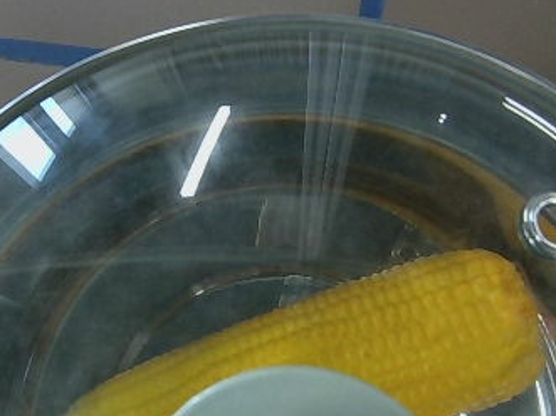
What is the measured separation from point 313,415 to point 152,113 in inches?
3.89

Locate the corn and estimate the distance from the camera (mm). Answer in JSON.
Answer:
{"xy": [363, 339], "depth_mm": 236}

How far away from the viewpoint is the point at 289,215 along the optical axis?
273mm

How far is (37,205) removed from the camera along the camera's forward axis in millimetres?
212

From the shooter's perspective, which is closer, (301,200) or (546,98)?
(546,98)

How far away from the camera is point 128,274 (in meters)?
0.26

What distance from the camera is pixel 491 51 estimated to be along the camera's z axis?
0.34m

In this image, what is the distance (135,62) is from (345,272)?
0.12 metres

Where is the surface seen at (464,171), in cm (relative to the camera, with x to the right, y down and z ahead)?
(5.3, -1.0, 22.6)

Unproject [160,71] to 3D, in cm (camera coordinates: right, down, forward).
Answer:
(-3.1, -3.6, 20.7)

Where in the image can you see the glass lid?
[244,178]

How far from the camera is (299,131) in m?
0.23

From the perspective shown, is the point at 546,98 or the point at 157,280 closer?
the point at 546,98

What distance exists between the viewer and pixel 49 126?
0.664 feet

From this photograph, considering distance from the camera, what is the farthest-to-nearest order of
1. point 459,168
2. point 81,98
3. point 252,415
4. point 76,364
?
point 76,364
point 459,168
point 81,98
point 252,415

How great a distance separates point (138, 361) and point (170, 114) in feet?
0.33

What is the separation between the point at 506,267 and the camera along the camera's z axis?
0.24 metres

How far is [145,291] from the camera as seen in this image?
26.8 cm

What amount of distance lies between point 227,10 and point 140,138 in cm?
14.4
